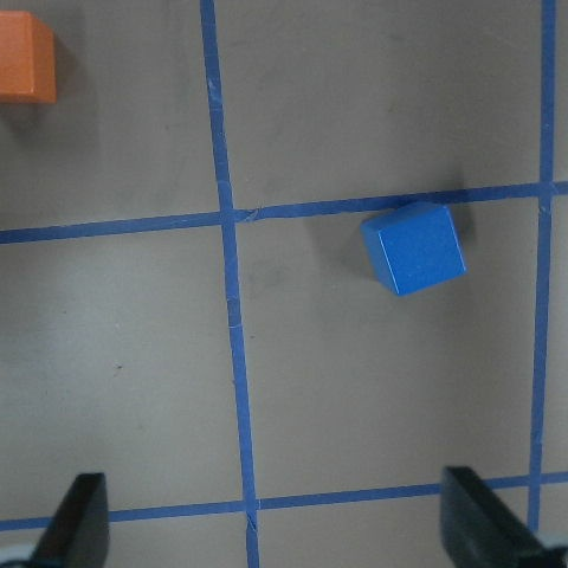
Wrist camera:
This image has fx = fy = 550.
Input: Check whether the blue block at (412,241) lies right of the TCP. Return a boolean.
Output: True
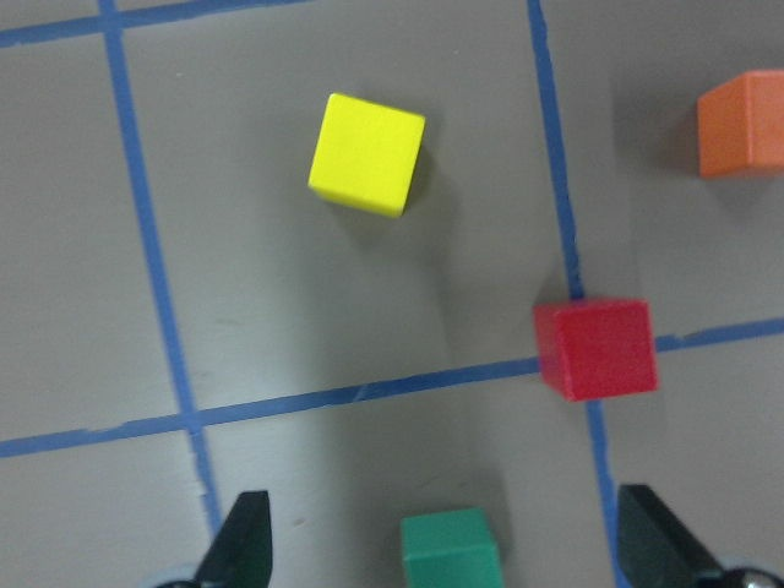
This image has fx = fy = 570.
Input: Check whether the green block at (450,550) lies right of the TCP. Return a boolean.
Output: True
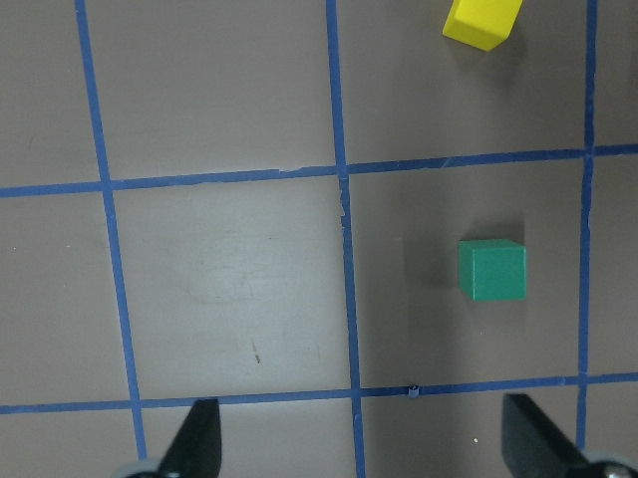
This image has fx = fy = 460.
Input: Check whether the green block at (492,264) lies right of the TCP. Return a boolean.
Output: True
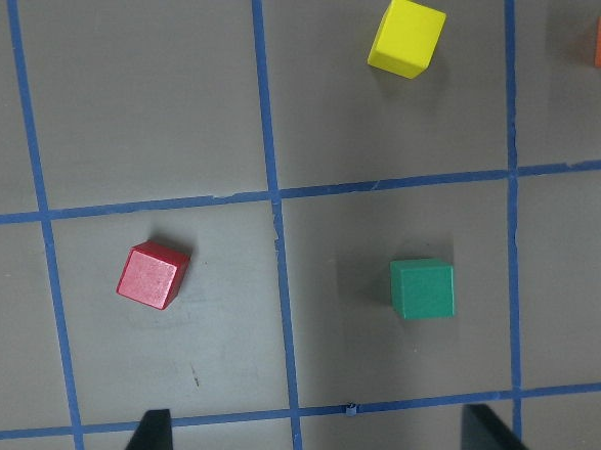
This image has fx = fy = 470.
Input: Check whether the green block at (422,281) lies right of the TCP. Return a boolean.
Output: True
